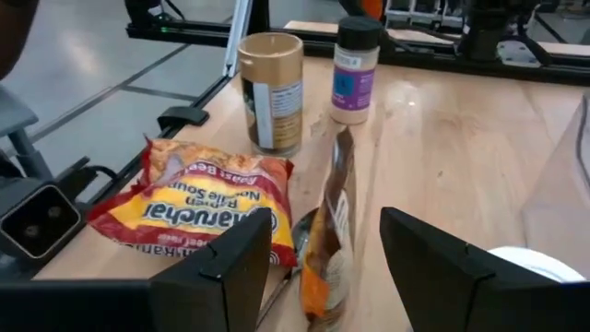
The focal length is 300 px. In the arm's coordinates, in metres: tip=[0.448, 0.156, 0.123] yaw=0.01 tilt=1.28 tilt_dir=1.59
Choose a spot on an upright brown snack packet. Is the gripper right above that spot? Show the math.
Upright brown snack packet: pixel (329, 231)
Where the gripper would land: (324, 250)
Offset right in the picture ≈ 0.003 m
Offset up in the picture ≈ 0.003 m
Picture right, in the arm's axes = (cos(yaw), sin(yaw)) = (cos(0.01), sin(0.01)) = (1.000, 0.010)
Picture up, in the arm's axes = (-sin(yaw), cos(yaw)) = (-0.010, 1.000)
Move = offset right · picture right + offset up · picture up = 0.003 · (1.000, 0.010) + 0.003 · (-0.010, 1.000) = (0.003, 0.003) m
Goal = tip + move = (0.448, 0.156) + (0.003, 0.003) = (0.451, 0.159) m
Length of the move = √(0.003² + 0.003²) = 0.004 m
Lined up (within 0.02 m)? 0.004 < 0.02, so yes
